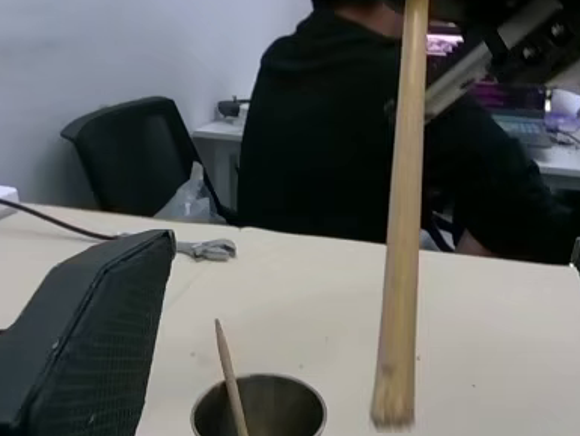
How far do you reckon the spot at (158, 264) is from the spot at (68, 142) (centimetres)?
Around 106.3 centimetres.
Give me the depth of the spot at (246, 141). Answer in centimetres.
107.2 centimetres, roughly.
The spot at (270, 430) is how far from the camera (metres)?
Roughly 0.298 metres.
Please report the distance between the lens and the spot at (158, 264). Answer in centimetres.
9.6 centimetres, roughly.
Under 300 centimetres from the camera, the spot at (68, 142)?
Yes.
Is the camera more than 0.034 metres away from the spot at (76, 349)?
Yes.
